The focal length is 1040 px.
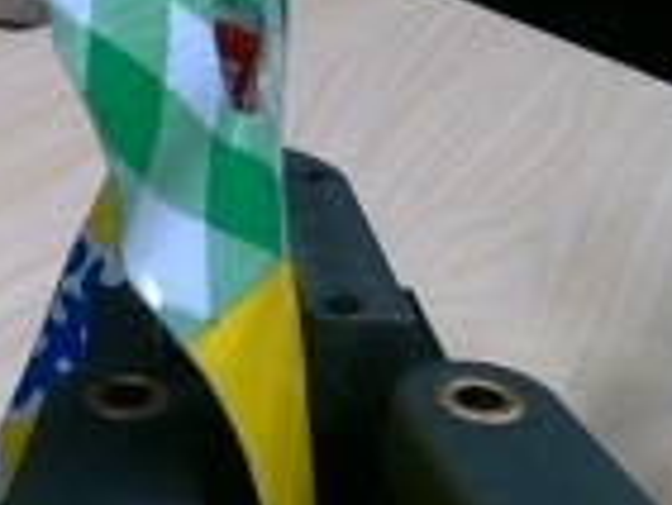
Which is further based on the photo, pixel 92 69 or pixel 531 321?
pixel 531 321

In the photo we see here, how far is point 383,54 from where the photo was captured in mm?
574

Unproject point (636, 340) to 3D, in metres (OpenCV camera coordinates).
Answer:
(0.111, 0.032, 0.422)

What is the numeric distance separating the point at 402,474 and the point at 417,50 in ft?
1.75

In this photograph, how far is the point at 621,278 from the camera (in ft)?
1.49

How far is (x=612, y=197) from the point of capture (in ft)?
1.67

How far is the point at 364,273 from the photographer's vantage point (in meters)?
0.09

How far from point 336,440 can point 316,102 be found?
437mm

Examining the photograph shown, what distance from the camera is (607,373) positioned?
1.316ft

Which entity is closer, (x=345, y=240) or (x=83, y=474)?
(x=83, y=474)

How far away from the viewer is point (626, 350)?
41.5 cm

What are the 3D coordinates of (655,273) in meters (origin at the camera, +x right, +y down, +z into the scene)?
(0.130, 0.008, 0.464)

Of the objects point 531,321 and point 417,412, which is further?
point 531,321

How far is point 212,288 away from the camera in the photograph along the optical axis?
69mm

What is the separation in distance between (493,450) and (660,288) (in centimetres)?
40.3

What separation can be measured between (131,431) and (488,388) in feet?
0.09

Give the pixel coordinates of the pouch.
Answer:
(188, 97)

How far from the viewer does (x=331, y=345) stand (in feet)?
0.28
